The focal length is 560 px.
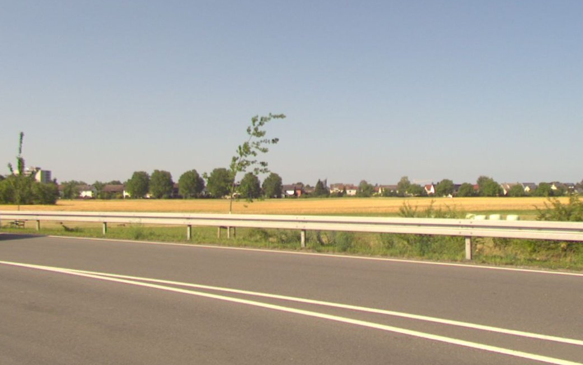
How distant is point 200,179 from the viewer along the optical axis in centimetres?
2033

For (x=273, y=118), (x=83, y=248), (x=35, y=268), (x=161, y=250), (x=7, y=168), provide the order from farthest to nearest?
1. (x=7, y=168)
2. (x=273, y=118)
3. (x=83, y=248)
4. (x=161, y=250)
5. (x=35, y=268)

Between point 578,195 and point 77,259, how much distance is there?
71.1 feet

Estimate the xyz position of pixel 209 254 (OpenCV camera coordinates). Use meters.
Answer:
(-1.83, 1.56, 12.70)

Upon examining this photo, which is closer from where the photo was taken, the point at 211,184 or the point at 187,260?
the point at 187,260

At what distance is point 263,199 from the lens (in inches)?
796

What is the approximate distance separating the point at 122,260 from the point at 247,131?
9709 millimetres

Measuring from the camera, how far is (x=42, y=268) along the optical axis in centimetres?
1093

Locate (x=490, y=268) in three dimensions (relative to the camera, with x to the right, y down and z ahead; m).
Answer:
(3.35, 1.41, 9.27)

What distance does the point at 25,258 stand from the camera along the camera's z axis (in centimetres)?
1287

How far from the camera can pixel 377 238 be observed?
12.9 metres

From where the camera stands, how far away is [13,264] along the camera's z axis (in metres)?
11.8

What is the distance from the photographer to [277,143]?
20.9 metres

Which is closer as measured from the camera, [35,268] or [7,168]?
[35,268]

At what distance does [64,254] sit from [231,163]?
837 cm

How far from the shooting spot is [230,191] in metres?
20.3

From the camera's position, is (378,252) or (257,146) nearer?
(378,252)

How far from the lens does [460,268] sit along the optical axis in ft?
30.8

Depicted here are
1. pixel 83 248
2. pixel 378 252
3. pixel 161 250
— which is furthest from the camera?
pixel 83 248

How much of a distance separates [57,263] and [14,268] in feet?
2.57

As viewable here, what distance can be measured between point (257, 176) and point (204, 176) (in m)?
1.95

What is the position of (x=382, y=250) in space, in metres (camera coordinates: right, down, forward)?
(2.07, 1.48, 12.59)

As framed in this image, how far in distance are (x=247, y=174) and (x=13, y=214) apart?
7.71 metres
